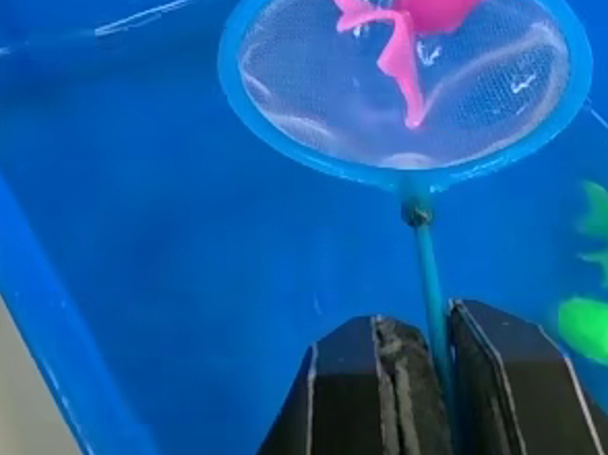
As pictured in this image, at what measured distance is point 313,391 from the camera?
0.073m

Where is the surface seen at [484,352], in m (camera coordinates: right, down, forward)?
(0.017, 0.012, 0.074)

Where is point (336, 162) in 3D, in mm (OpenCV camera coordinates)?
(6, -12, 147)

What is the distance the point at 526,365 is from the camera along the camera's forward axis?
0.072m

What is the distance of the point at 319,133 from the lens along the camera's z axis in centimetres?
15.4

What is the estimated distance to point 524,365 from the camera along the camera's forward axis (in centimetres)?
7.1

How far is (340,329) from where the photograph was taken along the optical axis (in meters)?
0.086

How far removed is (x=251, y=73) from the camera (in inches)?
6.47

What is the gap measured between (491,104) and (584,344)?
7.5 cm

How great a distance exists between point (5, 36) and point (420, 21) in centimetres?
13.5

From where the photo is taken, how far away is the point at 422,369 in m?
0.077

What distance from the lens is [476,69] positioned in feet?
0.530

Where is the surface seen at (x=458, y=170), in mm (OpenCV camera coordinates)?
(28, -10, 146)

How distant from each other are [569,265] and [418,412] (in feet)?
0.509

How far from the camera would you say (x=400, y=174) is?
0.476ft
